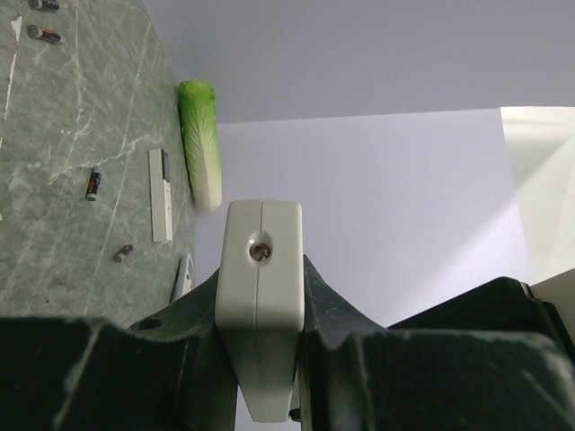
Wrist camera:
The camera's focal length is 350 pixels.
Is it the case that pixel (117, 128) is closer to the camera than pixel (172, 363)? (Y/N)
N.

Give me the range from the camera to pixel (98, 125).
41.5 cm.

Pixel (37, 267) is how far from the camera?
29.1 cm.

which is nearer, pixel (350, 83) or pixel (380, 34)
Pixel (380, 34).

